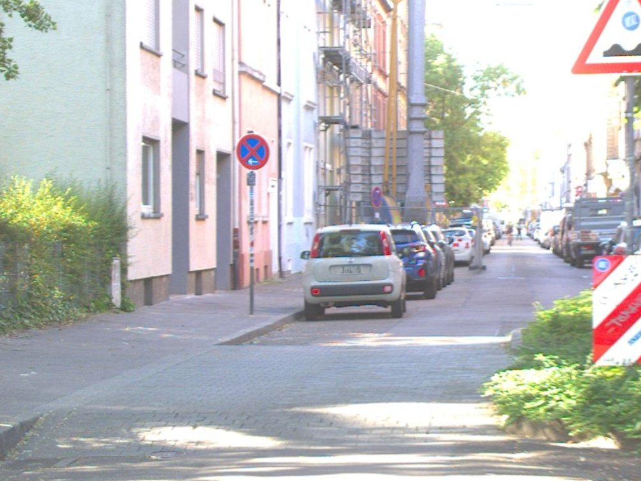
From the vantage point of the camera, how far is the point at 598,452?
47.5 feet

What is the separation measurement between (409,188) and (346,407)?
2056 inches

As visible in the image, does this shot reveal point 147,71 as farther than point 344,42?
No

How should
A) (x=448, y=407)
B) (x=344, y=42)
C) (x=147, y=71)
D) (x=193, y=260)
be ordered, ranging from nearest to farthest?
1. (x=448, y=407)
2. (x=147, y=71)
3. (x=193, y=260)
4. (x=344, y=42)

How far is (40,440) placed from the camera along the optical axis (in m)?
15.9

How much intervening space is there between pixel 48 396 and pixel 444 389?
3.39 metres

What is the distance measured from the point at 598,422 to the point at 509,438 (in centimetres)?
89

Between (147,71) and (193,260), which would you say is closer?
(147,71)

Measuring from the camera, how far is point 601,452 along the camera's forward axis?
14413 mm

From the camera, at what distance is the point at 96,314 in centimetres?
3024

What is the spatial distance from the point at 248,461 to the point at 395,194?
4472 centimetres

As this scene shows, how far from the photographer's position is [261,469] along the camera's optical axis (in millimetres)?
14200

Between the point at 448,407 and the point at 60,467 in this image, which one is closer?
the point at 60,467

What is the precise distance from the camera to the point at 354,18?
72770 millimetres

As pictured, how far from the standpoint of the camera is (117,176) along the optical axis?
113ft

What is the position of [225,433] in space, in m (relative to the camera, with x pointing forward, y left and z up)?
(15.94, 0.70, -1.40)

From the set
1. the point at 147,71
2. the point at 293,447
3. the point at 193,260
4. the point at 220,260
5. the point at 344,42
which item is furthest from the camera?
the point at 344,42

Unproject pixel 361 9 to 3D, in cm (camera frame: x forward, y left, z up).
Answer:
(7104, -134, 748)

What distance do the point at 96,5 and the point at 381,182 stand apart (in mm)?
35377

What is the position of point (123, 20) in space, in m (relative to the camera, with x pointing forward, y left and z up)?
(34.27, 3.09, 3.43)

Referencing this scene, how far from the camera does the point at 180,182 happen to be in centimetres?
3760

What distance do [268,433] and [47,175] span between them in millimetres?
19131

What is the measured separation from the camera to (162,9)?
3554cm
